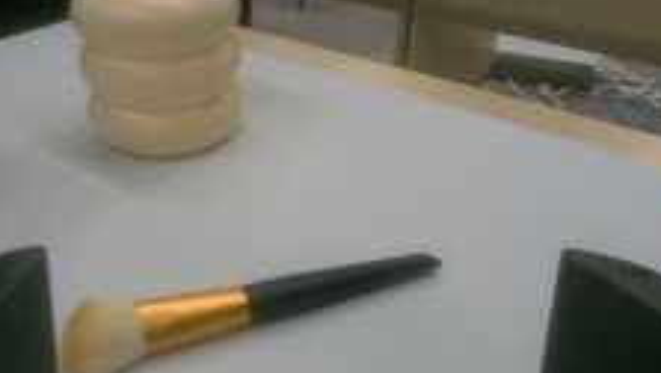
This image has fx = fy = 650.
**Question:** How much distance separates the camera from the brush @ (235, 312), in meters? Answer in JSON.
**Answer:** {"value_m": 0.267}

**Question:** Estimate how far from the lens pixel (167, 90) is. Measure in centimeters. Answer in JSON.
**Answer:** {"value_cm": 37.9}

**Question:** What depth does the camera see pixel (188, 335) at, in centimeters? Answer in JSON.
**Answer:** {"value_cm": 25.8}

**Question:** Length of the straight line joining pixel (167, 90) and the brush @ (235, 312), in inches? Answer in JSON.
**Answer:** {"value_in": 6.6}

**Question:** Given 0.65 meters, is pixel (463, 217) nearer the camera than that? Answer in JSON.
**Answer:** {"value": true}

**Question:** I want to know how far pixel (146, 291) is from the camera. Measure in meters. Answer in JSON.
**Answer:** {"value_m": 0.294}

